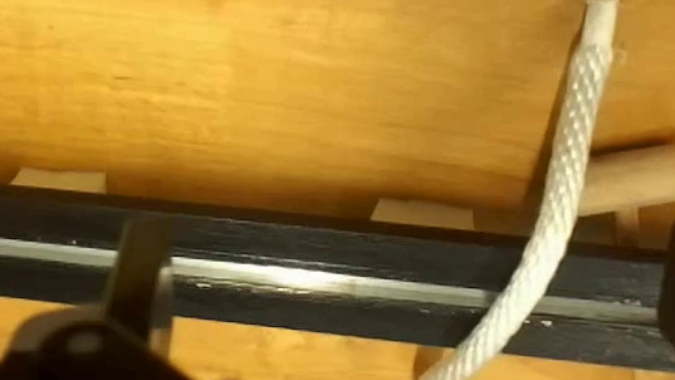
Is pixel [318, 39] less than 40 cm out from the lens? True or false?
False
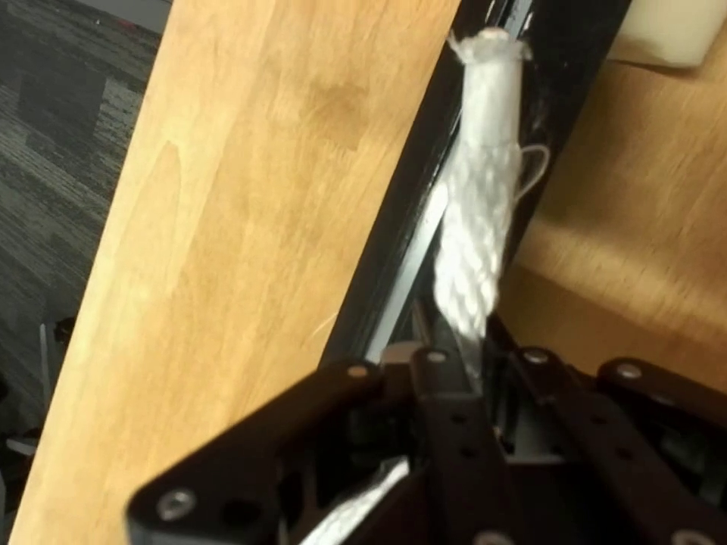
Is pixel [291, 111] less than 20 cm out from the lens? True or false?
False
